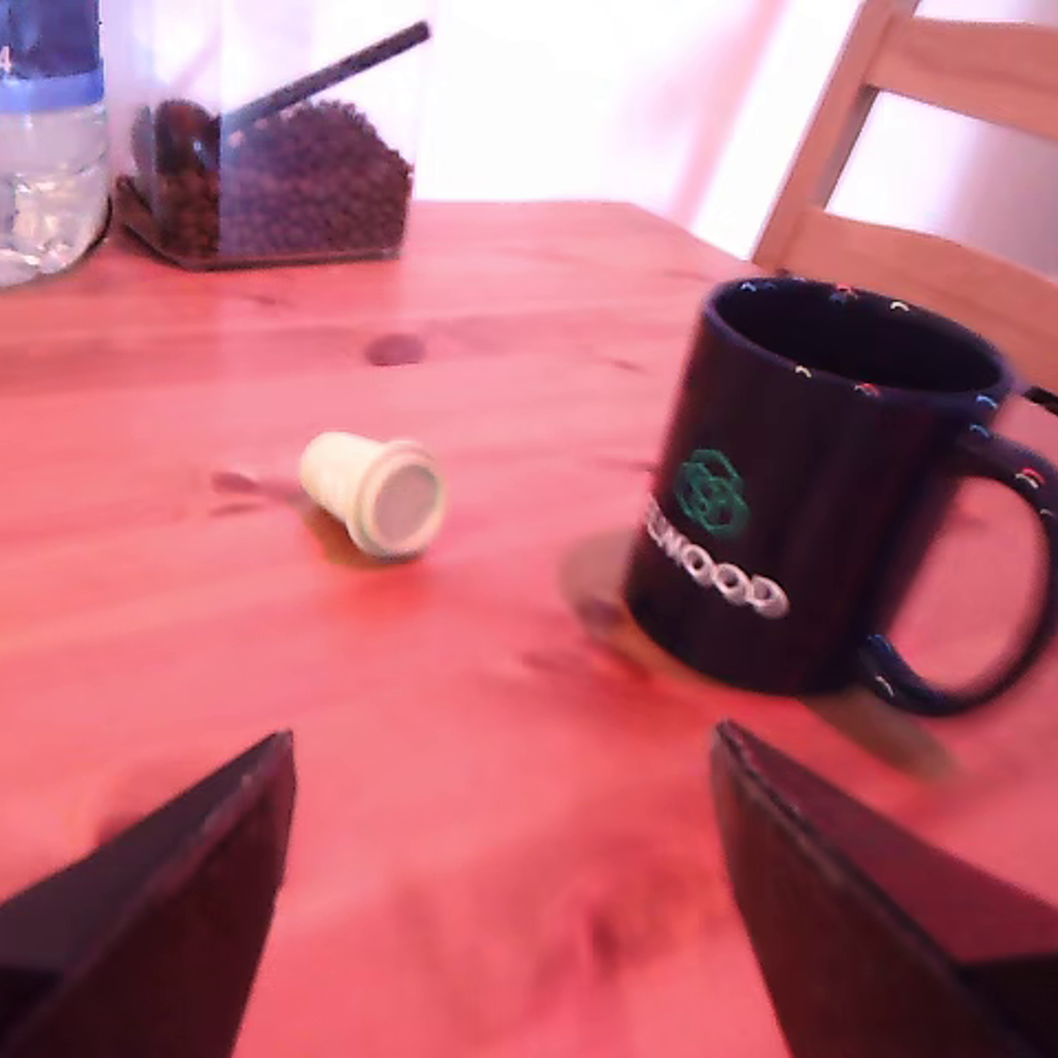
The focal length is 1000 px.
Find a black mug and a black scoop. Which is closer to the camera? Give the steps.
Black mug: at (805, 505), depth ≈ 25.5 cm
Black scoop: at (283, 89), depth ≈ 48.9 cm
Depths: 25.5 < 48.9
Closer: black mug
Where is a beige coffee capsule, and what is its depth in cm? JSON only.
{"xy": [375, 492], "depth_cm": 29.4}
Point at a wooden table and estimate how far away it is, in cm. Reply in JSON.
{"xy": [12, 642], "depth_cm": 25.7}
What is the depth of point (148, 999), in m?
0.091
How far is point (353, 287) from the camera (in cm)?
51.4
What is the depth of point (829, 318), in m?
0.305
